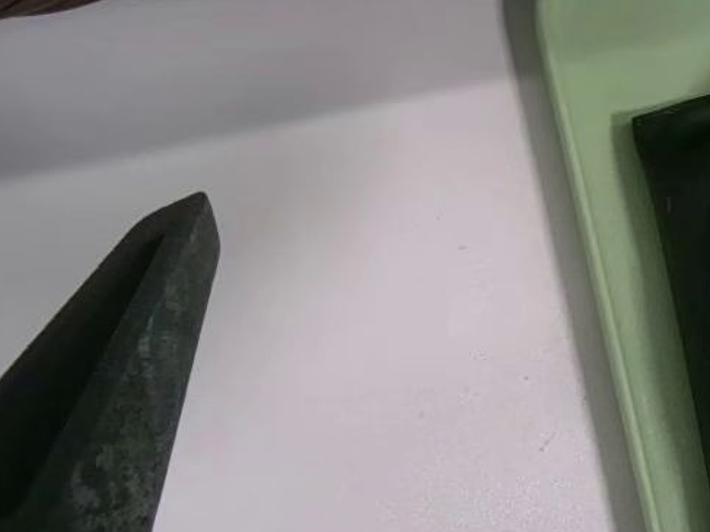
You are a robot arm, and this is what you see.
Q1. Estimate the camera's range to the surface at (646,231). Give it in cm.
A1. 26.8 centimeters

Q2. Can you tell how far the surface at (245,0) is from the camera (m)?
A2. 0.277 meters

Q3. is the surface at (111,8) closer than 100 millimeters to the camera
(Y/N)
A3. N

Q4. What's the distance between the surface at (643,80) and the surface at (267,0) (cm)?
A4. 11.3 centimeters

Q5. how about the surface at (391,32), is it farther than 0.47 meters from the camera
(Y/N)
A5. N

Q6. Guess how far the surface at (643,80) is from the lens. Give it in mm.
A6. 271 millimeters

